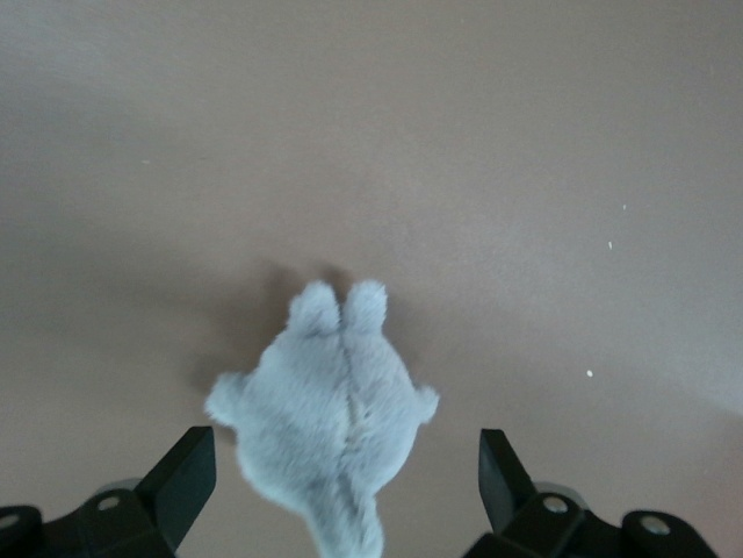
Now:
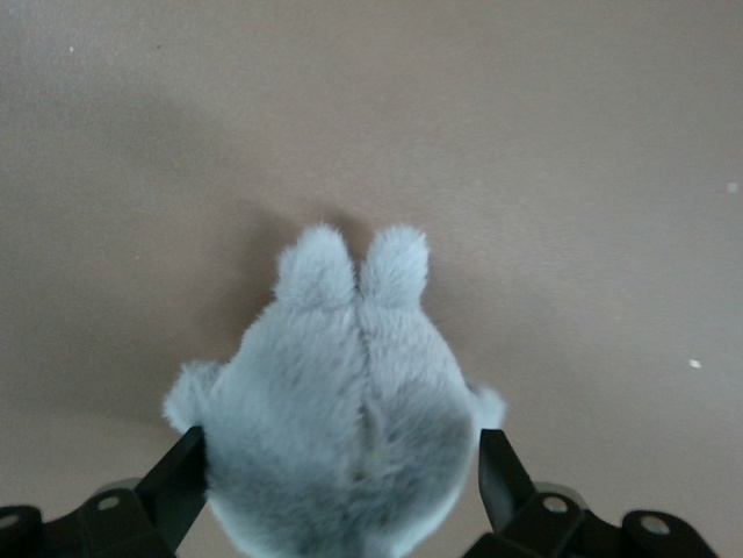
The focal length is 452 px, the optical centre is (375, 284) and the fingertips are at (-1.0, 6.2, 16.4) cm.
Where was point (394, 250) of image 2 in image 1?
[364, 297]
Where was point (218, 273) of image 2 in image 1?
[241, 307]
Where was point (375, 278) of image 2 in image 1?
[352, 315]
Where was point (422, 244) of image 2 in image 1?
[382, 292]
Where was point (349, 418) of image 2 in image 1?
[340, 404]
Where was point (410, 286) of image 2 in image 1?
[375, 319]
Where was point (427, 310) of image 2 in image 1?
[387, 335]
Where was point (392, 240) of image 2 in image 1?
[364, 290]
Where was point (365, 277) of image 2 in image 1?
[346, 314]
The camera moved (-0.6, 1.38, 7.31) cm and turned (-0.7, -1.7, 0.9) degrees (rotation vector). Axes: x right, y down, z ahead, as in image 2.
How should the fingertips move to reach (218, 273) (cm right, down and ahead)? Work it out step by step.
Match in image 1: (241, 307)
Lens distortion: small
Without the rotation = (241, 307) rotated by (0.7, 1.7, -0.9) degrees = (256, 303)
Shift in x = 256 − 218 = 38 px
Pixels from centre = 256 − 375 = -119 px
Depth = (focal length × move right − pixels from centre × move ahead) / shift = (452 × (-0.6) − (-119) × 7.31) / 38 = (-271.2 − (-869.89)) / 38 = 598.69 / 38 = 15.8 cm
Right of the camera = (x − centre x) × depth / focal length = (218 − 375) × 15.8 / 452 = -5.5 cm
Down from the camera = (y − centre y) × depth / focal length = (273 − 284) × 15.8 / 452 = -0.4 cm
From the fingertips = (right, down, depth) − fingertips = (-5.5, -0.4, 15.8) − (-1.0, 6.2, 16.4) = (-4.5, -6.6, -0.6) cm
Between the fingers? no
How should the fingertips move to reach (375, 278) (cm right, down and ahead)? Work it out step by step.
Match in image 1: (352, 315)
Lens distortion: small
Without the rotation = (352, 315) rotated by (0.7, 1.7, -0.9) degrees = (366, 310)
Shift in y = 310 − 278 = 32 px
Pixels from centre = 310 − 284 = 26 px
Depth = (focal length × move down − pixels from centre × move ahead) / shift = (452 × 1.38 − 26 × 7.31) / 32 = (623.76 − 190.06) / 32 = 433.7 / 32 = 13.6 cm
Right of the camera = (x − centre x) × depth / focal length = (375 − 375) × 13.6 / 452 = 0.0 cm
Down from the camera = (y − centre y) × depth / focal length = (278 − 284) × 13.6 / 452 = -0.2 cm
From the fingertips = (right, down, depth) − fingertips = (0.0, -0.2, 13.6) − (-1.0, 6.2, 16.4) = (1.0, -6.4, -2.8) cm
Between the fingers? no
